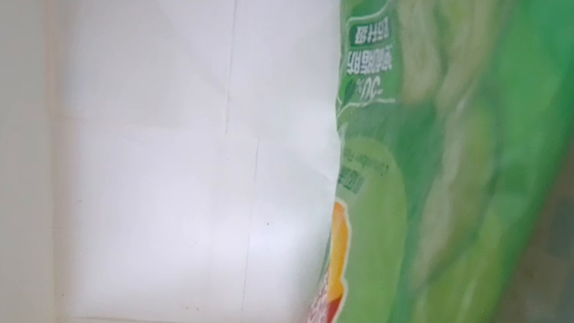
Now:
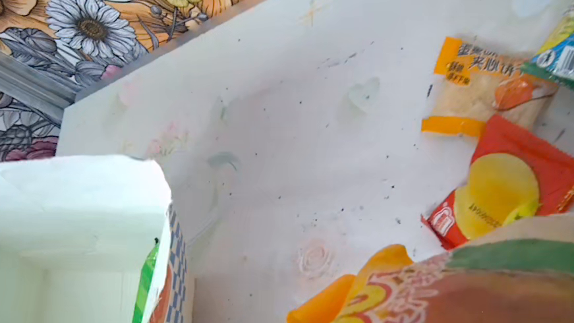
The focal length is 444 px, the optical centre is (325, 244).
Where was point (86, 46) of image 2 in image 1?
out of view
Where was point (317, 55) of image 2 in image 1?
out of view
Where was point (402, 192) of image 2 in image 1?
out of view
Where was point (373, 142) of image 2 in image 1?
out of view
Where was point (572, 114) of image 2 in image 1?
out of view
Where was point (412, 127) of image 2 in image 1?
out of view
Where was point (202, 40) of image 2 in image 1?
out of view
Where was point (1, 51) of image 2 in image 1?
out of view
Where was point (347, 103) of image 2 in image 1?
out of view
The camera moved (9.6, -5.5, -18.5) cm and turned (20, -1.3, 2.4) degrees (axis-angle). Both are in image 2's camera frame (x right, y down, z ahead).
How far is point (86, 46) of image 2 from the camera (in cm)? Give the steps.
Match in image 1: out of view, so can't triangulate
Depth by eye ≈ 69.9 cm
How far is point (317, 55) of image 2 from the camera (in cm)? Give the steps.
Match in image 1: out of view, so can't triangulate
Depth by eye ≈ 47.7 cm
